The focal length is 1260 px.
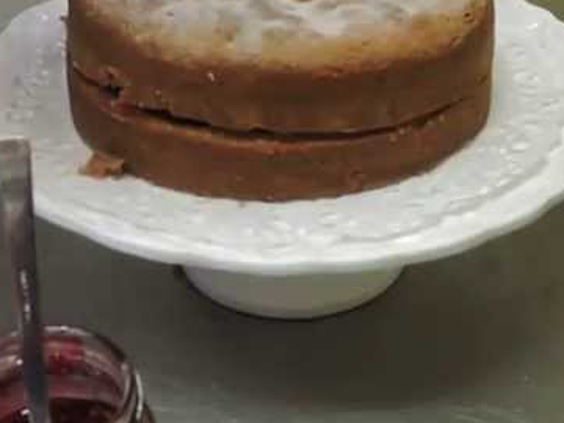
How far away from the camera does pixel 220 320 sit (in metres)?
0.79

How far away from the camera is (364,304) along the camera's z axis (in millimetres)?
792

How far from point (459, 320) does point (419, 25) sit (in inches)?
7.4

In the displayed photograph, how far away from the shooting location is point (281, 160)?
71 cm

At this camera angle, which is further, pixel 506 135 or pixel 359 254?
pixel 506 135

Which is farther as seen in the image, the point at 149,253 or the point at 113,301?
the point at 113,301

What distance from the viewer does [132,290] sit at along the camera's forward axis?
31.9 inches

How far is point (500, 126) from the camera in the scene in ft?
2.56

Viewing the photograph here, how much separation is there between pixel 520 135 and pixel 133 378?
1.02ft

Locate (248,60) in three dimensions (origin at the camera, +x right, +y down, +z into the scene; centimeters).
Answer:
(-2, -8, 69)

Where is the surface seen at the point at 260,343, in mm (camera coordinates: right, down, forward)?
(-13, 80, 767)

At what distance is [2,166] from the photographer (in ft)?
1.93

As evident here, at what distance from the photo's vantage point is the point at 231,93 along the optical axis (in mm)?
701

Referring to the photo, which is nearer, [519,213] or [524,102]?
[519,213]

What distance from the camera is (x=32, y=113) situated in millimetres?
788

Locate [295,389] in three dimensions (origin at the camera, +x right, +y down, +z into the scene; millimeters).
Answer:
(8, 103, 736)

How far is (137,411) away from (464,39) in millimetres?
314

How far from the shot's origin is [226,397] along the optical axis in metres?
0.73

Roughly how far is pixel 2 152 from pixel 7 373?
0.34ft

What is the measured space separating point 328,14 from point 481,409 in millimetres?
243

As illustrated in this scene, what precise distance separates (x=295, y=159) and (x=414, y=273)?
156 millimetres
